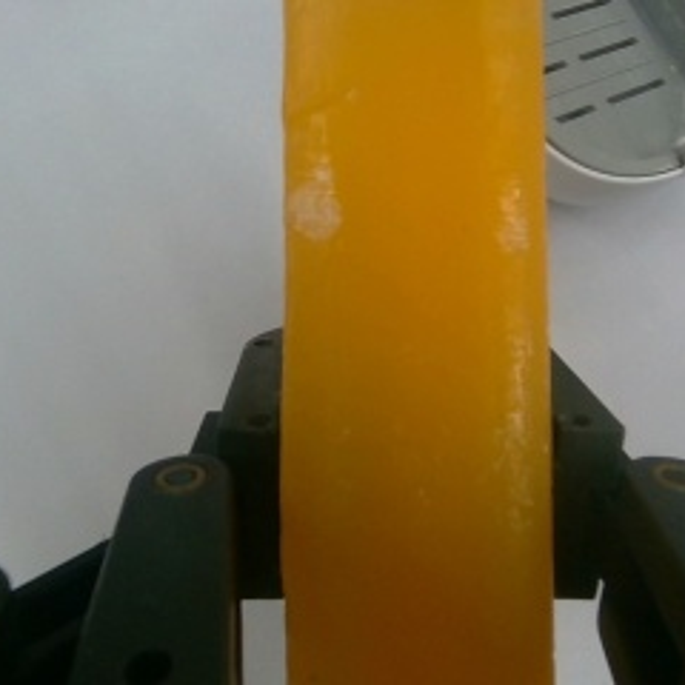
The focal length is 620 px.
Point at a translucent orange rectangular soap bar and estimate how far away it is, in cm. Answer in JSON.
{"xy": [418, 563], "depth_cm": 6.8}
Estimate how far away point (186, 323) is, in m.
0.21
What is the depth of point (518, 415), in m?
0.07
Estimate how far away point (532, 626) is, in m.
0.07
